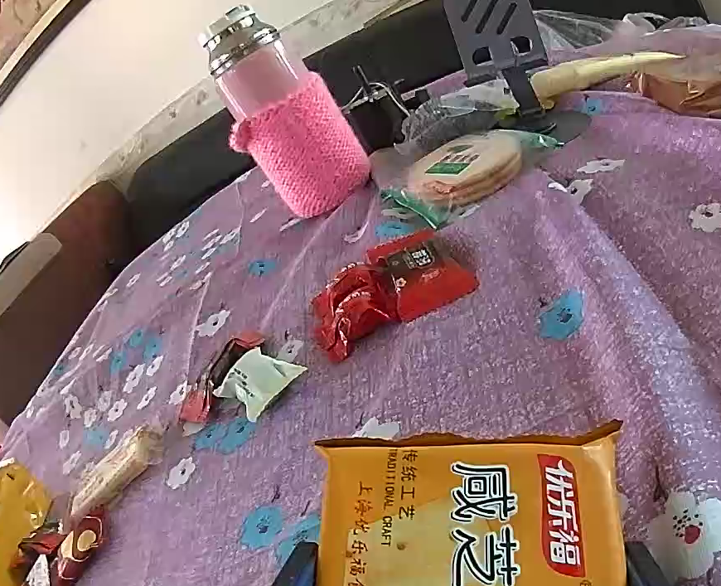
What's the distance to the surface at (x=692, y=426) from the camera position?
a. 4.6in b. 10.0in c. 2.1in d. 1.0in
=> a
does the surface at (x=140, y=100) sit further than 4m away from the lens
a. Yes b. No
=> b
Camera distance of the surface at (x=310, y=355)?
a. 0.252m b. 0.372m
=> a
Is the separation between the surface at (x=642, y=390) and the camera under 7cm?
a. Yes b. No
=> b
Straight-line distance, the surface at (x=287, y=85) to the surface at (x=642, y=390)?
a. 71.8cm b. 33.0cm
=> b
